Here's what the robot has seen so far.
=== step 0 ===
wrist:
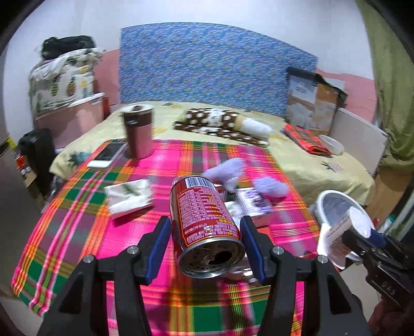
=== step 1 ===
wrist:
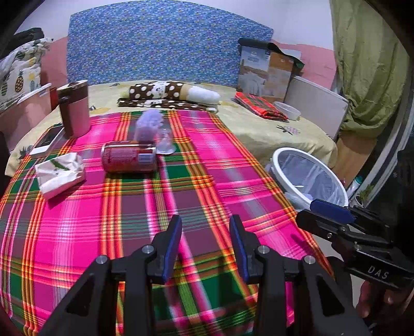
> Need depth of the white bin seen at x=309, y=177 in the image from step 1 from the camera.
~42.2 centimetres
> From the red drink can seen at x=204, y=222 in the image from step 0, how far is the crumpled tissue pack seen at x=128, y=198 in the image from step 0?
~19.5 centimetres
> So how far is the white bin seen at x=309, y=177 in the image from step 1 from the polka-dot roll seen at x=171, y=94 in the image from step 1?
~67.5 centimetres
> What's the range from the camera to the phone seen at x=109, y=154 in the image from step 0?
~38.8 centimetres
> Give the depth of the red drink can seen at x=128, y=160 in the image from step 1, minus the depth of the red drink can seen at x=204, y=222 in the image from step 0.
11.8 centimetres
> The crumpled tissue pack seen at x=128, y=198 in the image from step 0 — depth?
~24.1 centimetres
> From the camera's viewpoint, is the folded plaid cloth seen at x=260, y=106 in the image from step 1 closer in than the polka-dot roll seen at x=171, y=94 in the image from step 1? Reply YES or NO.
NO
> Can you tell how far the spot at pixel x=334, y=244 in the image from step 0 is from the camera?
~13.1 centimetres
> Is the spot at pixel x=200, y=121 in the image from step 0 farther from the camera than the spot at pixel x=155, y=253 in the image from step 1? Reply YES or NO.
YES
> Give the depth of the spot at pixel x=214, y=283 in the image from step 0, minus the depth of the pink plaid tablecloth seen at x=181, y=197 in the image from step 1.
-4.6 centimetres
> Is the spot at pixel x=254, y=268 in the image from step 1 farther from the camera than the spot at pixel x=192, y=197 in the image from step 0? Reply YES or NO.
NO
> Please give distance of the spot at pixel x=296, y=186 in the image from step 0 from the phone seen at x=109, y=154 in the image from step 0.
~72.3 centimetres
